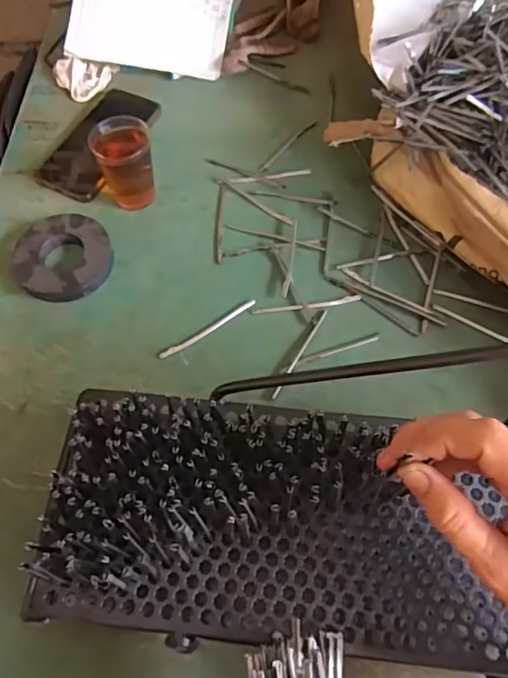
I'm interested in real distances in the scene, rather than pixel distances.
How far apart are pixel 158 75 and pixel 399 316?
437 millimetres

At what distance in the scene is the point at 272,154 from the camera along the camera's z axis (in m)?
0.59

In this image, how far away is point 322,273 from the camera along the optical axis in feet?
1.70

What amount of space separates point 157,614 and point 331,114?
21.83 inches

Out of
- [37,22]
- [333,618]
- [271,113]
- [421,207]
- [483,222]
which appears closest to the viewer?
[333,618]

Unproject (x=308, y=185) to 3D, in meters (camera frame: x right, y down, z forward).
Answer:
(0.060, -0.170, 0.570)

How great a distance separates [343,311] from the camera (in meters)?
0.50

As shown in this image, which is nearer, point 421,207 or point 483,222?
point 483,222

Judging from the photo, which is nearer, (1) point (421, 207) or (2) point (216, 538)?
(2) point (216, 538)

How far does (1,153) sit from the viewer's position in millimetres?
598

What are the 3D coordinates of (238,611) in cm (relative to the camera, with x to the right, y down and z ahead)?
(-1.0, 16.2, 31.8)

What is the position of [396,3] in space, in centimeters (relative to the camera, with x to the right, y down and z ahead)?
(18.1, -42.7, 65.1)

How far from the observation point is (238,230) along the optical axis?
1.799 ft

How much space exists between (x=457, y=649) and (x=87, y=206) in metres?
0.51

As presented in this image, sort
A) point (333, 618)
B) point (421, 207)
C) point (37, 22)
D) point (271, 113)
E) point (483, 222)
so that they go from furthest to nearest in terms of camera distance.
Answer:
point (37, 22) → point (271, 113) → point (421, 207) → point (483, 222) → point (333, 618)

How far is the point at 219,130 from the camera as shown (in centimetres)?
60.8

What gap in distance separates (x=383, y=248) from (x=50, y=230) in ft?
1.12

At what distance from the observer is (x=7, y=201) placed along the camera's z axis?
22.32 inches

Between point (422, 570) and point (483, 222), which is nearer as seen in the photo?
point (422, 570)

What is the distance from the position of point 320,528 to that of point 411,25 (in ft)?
2.08

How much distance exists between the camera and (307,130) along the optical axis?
60.8 cm

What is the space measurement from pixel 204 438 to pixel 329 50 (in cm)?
58.1

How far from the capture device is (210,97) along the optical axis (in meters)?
0.63
